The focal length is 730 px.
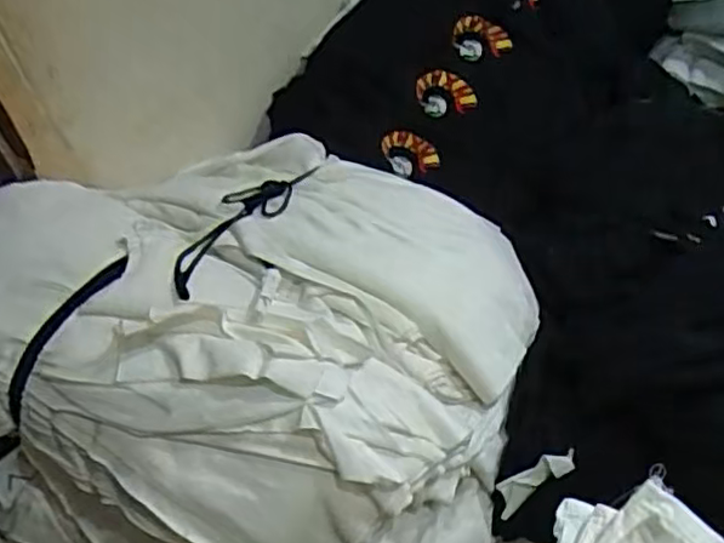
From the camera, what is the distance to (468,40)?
3.834ft

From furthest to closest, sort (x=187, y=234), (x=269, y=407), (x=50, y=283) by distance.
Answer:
(x=187, y=234), (x=50, y=283), (x=269, y=407)

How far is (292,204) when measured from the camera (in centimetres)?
88.9

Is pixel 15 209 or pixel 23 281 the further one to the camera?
pixel 15 209

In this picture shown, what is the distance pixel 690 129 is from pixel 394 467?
30.56 inches

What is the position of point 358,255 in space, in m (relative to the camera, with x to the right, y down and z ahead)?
(0.001, -0.016, 0.826)

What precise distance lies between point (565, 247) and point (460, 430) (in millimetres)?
333

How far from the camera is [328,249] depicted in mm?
822

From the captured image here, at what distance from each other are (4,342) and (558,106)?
764 millimetres

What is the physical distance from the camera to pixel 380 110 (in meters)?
1.168

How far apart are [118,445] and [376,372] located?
0.230 meters

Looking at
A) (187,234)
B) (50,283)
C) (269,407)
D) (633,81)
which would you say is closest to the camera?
(269,407)

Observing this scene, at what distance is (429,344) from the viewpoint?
2.508 feet

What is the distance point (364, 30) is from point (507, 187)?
13.96 inches

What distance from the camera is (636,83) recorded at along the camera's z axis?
108.4cm

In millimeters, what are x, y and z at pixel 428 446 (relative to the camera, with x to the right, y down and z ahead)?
(65, 168, 693)

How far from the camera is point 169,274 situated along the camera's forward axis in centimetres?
76.0

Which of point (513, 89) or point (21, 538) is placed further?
point (513, 89)

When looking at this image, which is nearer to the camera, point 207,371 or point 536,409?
point 207,371

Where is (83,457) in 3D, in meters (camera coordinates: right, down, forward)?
(-0.234, 0.164, 0.680)

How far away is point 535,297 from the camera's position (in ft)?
2.915

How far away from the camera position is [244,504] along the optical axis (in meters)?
0.649

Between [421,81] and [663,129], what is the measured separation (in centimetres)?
37.8
